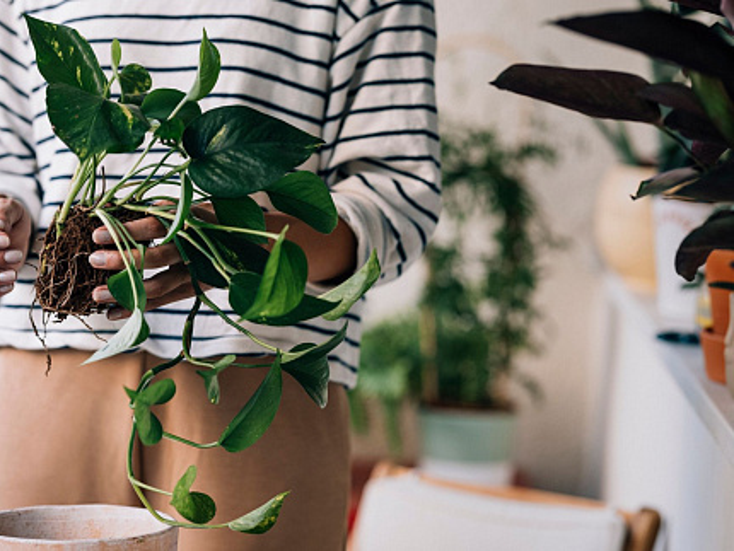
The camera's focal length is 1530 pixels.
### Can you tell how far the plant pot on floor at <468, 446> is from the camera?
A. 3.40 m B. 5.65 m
A.

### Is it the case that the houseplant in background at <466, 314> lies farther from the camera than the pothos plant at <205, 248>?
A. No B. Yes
B.

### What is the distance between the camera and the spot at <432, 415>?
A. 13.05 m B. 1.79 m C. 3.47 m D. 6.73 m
C.

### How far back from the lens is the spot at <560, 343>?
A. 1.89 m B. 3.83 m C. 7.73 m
B.

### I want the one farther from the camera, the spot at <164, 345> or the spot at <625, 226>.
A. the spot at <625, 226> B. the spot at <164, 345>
A.

